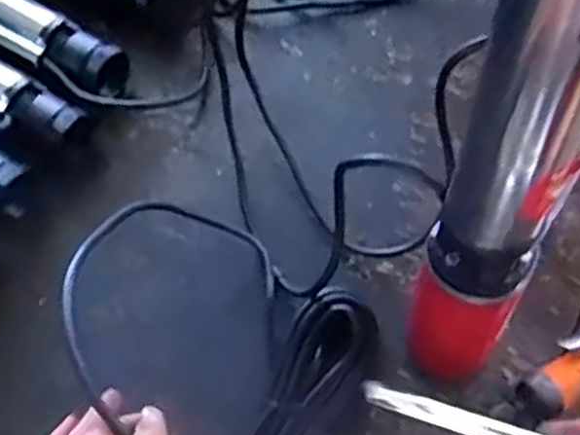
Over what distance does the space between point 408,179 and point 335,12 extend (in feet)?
0.742

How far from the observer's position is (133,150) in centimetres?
81.9

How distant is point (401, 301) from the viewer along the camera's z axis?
0.695 meters

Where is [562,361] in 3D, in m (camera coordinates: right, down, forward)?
(0.231, 0.122, 0.628)

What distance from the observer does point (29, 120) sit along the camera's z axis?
0.745 meters

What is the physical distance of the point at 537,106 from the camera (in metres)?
0.401

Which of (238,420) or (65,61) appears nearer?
(238,420)

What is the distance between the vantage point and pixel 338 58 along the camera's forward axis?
839 mm

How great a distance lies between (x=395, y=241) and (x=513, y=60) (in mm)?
361

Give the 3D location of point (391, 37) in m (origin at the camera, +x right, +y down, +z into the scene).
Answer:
(0.113, -0.195, 0.870)

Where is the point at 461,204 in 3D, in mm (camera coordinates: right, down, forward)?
(103, -7, 457)

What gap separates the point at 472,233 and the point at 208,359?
31.2cm

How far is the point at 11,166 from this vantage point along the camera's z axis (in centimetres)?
72.3

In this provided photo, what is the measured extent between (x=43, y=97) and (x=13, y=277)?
17.5cm

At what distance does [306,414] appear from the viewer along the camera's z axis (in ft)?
2.043

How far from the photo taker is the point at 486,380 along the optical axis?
649 mm

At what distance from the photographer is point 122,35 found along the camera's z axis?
86.0 centimetres

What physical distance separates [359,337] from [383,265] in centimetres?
10.3

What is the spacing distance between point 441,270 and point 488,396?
18.4cm
